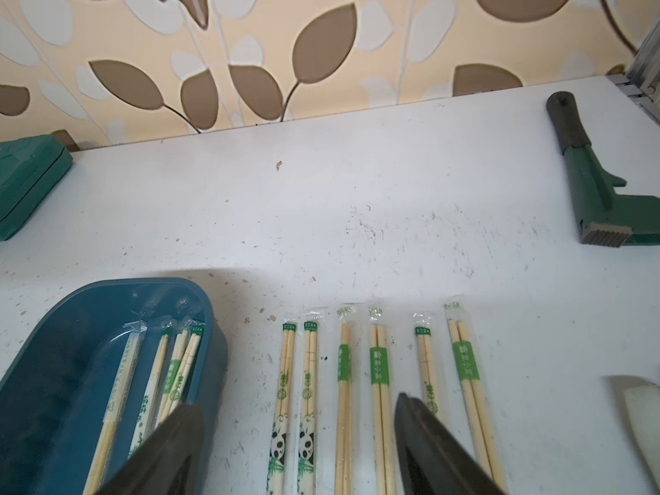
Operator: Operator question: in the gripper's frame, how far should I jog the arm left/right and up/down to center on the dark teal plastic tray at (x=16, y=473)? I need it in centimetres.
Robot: Left by 21.6 cm / down by 15.4 cm.
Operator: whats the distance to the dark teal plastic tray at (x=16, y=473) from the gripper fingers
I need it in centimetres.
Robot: Approximately 27.3 cm.
